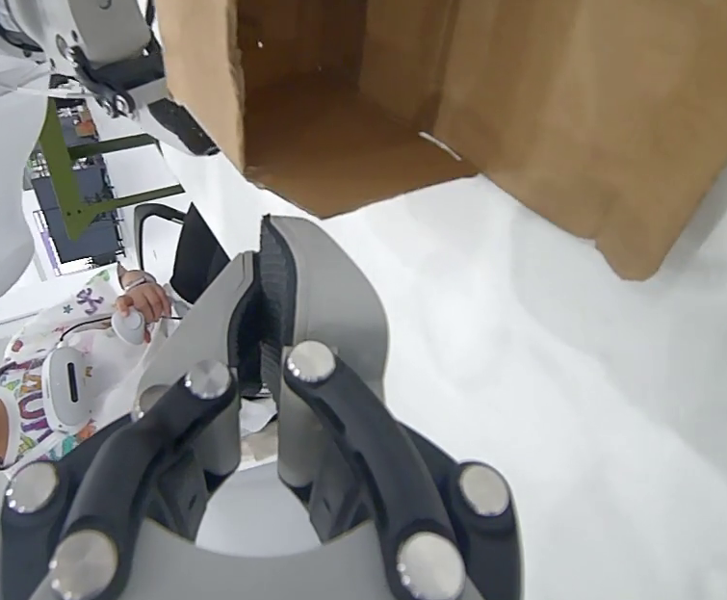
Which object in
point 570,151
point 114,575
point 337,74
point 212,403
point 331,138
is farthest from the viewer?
point 337,74

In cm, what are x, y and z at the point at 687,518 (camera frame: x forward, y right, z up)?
(15.7, 9.8, -6.6)

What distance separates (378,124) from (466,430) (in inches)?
6.13

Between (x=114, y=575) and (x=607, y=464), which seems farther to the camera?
(x=607, y=464)

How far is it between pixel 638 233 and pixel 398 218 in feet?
0.37

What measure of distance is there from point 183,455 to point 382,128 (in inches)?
5.67

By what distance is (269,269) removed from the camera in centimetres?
11.0

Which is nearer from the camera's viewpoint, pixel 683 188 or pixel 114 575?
pixel 114 575

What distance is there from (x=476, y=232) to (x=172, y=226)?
89.2cm

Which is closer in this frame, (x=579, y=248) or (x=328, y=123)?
(x=579, y=248)

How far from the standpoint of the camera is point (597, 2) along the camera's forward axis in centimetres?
11.7

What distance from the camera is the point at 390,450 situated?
0.08m

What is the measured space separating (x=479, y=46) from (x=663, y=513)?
0.16 metres

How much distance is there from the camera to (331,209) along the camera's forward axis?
0.457ft

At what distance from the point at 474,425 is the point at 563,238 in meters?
0.12

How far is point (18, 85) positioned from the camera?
0.947 ft

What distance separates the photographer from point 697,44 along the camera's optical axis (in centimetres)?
10.4

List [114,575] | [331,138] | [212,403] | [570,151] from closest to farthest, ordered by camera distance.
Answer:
[114,575]
[212,403]
[570,151]
[331,138]

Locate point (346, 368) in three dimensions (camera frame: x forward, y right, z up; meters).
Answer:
(0.089, -0.004, -0.013)

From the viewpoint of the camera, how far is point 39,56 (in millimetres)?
234

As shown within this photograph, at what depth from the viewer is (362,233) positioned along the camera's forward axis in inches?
10.19

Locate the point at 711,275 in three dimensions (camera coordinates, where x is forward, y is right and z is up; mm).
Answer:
(124, 85, 6)

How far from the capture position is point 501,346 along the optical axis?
200mm
